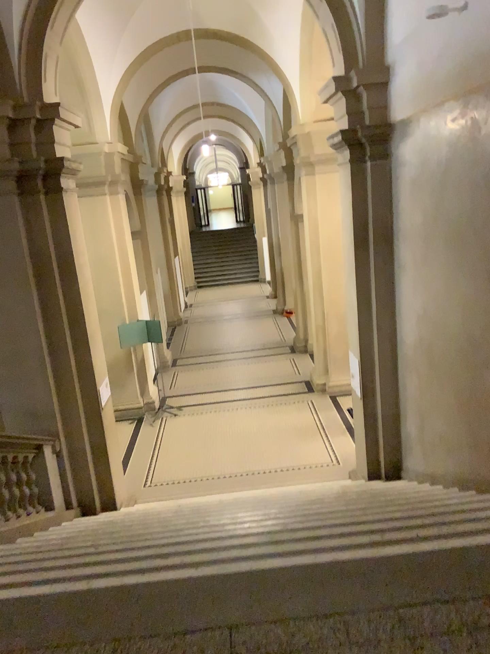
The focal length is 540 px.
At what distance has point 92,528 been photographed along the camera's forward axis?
3.65m

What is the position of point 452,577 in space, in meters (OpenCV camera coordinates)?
(0.81, 1.00, 2.11)

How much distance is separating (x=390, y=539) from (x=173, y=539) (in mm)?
1270

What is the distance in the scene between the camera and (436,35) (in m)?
3.81

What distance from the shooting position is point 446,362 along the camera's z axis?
4301 millimetres

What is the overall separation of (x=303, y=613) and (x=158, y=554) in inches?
41.9

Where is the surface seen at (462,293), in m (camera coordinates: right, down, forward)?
(1.58, -0.19, 3.94)

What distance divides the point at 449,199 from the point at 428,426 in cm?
195

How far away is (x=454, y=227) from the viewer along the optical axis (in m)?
3.90

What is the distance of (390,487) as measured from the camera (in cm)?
422

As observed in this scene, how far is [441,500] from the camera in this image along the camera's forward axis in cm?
336

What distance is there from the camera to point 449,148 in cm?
381

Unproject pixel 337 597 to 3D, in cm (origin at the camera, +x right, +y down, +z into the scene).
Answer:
(35, 104, 204)

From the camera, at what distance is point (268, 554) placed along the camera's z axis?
2.48 m

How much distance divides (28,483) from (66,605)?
2.88m

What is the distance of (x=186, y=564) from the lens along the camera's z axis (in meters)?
2.52
